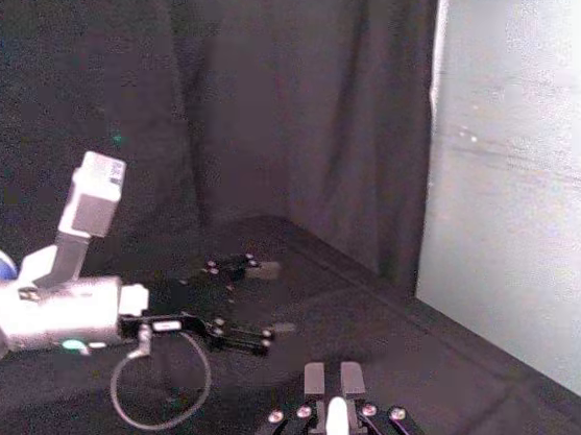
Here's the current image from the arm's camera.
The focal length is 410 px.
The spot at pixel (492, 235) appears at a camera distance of 0.798 m.
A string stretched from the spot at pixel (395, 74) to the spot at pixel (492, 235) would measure 0.374 m.
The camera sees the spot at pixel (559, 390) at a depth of 0.417 m.
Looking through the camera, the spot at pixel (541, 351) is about 0.756 m away.
